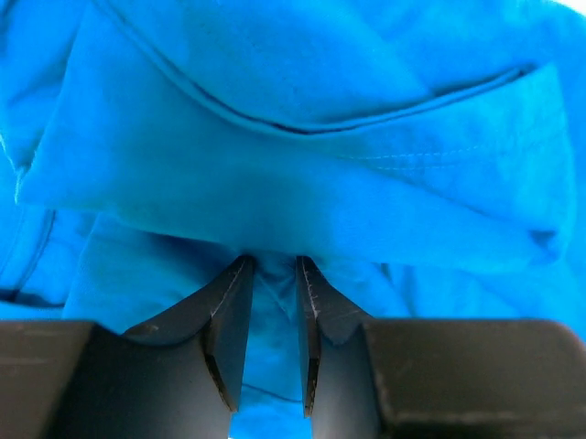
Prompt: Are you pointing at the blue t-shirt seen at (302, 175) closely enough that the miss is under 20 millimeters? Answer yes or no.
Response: no

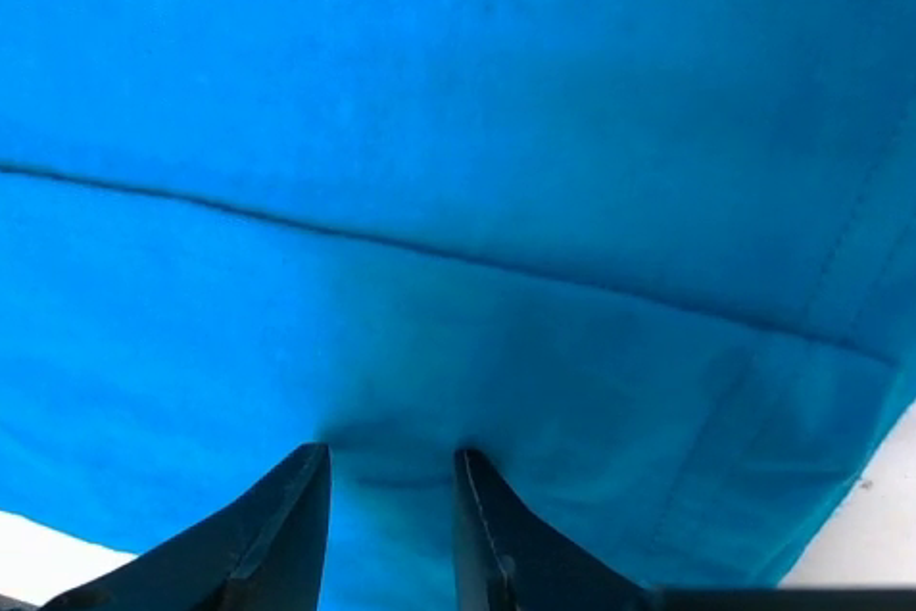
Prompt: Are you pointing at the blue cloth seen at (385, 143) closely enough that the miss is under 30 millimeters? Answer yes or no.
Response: no

